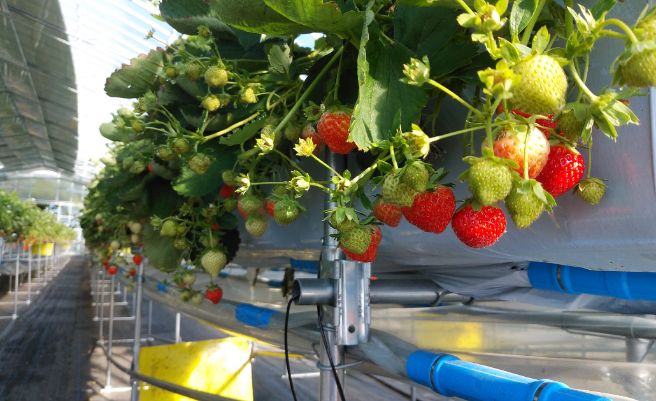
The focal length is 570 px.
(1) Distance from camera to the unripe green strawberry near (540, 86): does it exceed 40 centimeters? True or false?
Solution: false
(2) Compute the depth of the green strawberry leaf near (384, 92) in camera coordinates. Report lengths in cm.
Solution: Close to 36.8 centimeters.
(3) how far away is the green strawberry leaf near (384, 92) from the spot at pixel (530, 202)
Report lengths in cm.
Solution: Estimated: 12.5 centimeters.
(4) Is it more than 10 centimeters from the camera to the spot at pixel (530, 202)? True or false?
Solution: true
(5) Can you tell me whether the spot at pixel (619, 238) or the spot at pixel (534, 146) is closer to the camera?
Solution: It looks like the spot at pixel (534, 146) is nearer.
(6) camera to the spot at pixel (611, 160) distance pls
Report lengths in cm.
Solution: I'd estimate 36.3 centimeters.
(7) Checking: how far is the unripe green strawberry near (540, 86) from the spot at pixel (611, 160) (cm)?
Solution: I get 12.8 centimeters.
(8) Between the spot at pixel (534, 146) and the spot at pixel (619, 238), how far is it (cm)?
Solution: Looks like 11.7 centimeters.
